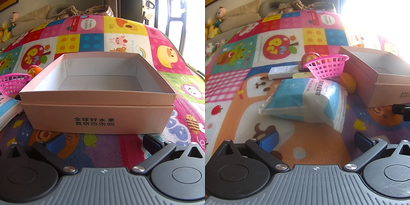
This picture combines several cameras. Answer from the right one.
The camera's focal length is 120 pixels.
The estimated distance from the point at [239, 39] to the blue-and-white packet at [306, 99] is 53.2 cm.
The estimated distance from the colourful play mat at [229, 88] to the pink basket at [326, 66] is 25.9 cm.
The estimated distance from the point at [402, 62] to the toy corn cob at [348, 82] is 23.2 cm.
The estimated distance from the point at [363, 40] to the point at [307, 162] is 58.0 cm.
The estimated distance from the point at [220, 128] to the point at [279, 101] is 12.7 cm.
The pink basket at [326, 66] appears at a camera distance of 20.2 cm.
